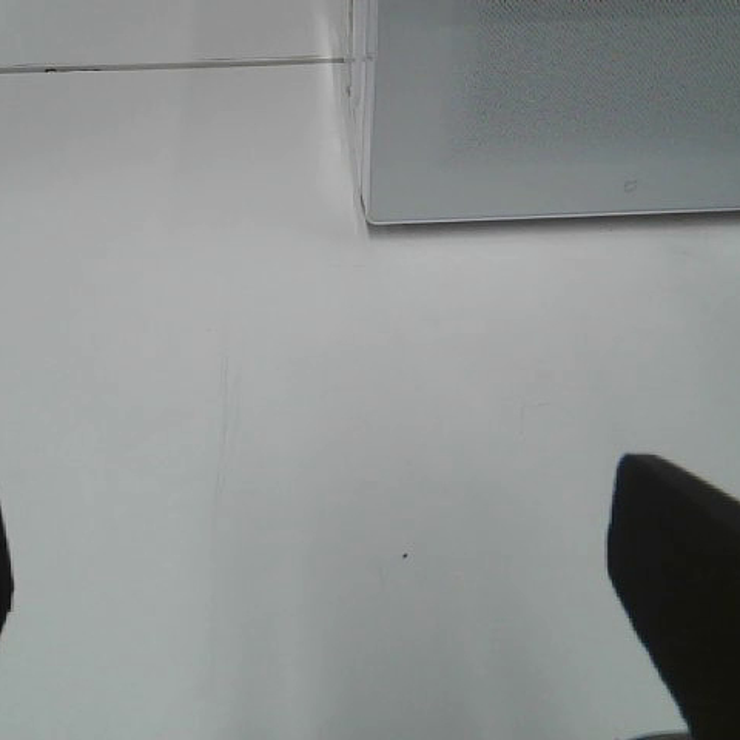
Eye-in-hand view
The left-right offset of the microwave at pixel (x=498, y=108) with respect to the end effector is 12 cm to the right.
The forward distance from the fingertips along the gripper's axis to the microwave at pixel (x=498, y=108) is 39 cm.
